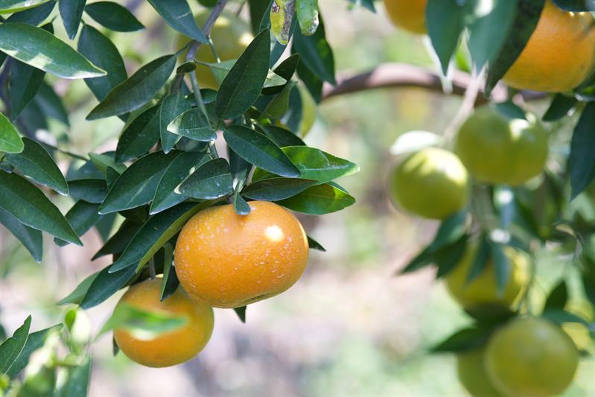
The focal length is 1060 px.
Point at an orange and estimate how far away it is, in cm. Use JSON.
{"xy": [240, 255], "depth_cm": 51.6}
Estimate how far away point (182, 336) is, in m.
0.559
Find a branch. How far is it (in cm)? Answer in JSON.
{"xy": [414, 81], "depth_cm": 96.2}
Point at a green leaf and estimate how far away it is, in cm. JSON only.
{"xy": [156, 234], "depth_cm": 53.8}
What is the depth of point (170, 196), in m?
0.519
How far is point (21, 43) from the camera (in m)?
0.528
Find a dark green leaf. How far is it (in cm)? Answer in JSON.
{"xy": [135, 89], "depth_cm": 58.3}
